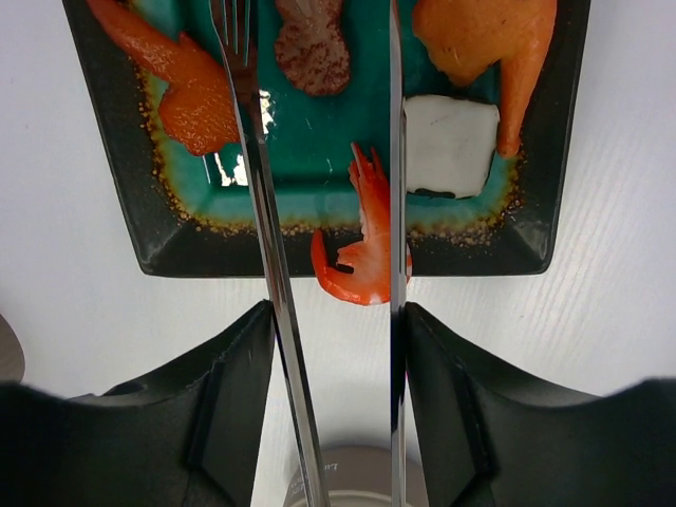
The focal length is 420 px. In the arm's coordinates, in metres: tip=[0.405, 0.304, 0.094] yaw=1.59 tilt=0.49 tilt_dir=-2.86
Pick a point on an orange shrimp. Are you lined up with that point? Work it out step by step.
Orange shrimp: pixel (364, 285)
Where the gripper would land: (353, 257)
Offset right in the image ≈ 0.006 m
Offset up in the image ≈ -0.012 m
Image right, in the arm's axes = (cos(yaw), sin(yaw)) = (cos(1.59), sin(1.59)) = (-0.019, 1.000)
Image up, in the arm's axes = (-sin(yaw), cos(yaw)) = (-1.000, -0.019)
Move = offset right × image right + offset up × image up = 0.006 × (-0.019, 1.000) + (-0.012) × (-1.000, -0.019) = (0.012, 0.006) m
New position = tip + move = (0.405, 0.304) + (0.012, 0.006) = (0.417, 0.310) m
Distance to move = √(0.012² + 0.006²) = 0.013 m
Lined up (within 0.02 m)? 0.013 < 0.02, so yes
